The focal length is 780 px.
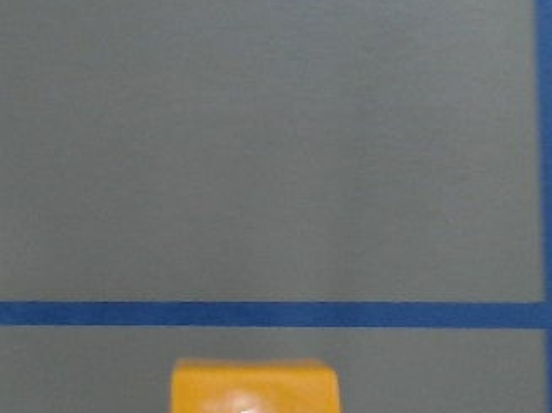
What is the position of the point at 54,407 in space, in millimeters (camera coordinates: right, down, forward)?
(-87, 79, 301)

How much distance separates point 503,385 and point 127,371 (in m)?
0.142

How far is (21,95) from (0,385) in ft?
0.382

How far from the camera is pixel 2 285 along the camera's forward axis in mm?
302

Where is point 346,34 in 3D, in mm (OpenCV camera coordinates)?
(27, -66, 306)

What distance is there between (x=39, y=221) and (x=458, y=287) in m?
0.164

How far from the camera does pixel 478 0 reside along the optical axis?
12.06 inches

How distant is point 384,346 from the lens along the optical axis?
0.302 m

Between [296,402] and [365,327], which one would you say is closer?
[296,402]

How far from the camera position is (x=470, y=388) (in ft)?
0.989

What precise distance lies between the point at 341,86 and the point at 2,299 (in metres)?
0.158

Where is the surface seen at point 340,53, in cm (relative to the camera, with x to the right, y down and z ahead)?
(2.4, -5.9, 30.5)

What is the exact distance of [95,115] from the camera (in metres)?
0.304

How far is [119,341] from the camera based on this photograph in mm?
302

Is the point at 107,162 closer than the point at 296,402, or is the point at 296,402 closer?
the point at 296,402

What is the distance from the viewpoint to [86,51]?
305 millimetres

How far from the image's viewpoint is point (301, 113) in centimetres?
30.5

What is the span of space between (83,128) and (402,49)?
5.03 inches

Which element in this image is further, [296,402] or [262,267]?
[262,267]

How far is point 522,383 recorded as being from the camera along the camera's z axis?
0.302 metres
